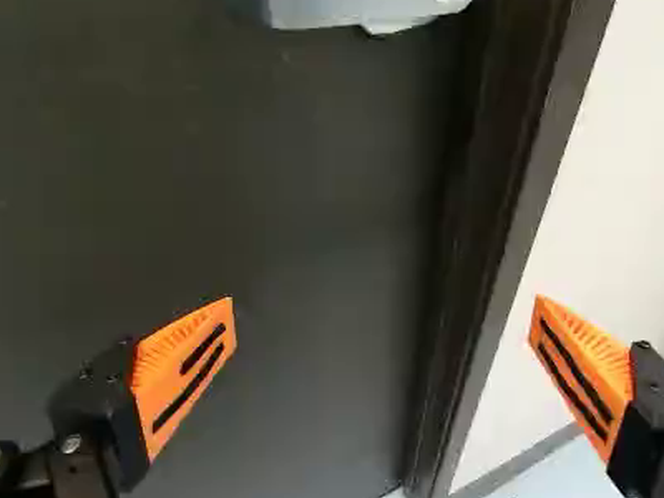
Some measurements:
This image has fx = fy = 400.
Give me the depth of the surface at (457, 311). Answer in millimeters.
About 442 mm.
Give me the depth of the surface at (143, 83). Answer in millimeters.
About 243 mm.
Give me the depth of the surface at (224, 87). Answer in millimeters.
About 259 mm.
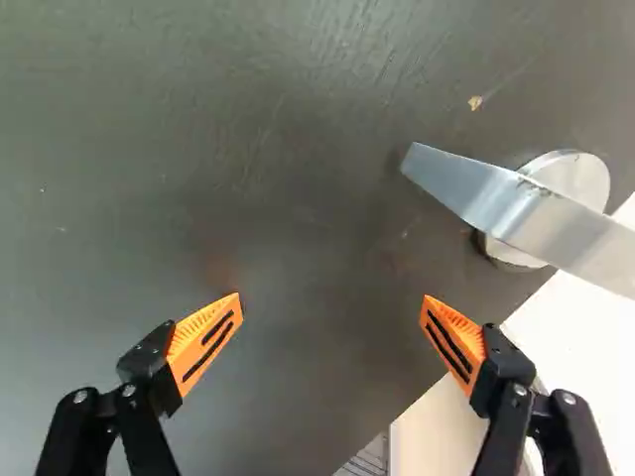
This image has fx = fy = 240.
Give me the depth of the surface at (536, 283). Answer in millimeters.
About 184 mm.
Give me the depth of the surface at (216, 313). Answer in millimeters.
About 149 mm.
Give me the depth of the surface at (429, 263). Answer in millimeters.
About 166 mm.
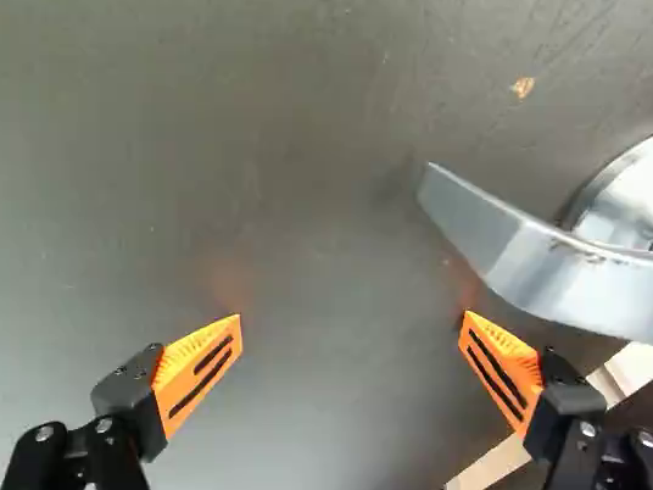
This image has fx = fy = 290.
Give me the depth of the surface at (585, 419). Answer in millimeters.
About 100 mm.
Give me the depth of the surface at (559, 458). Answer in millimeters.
About 85 mm.
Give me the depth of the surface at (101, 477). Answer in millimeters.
About 87 mm.
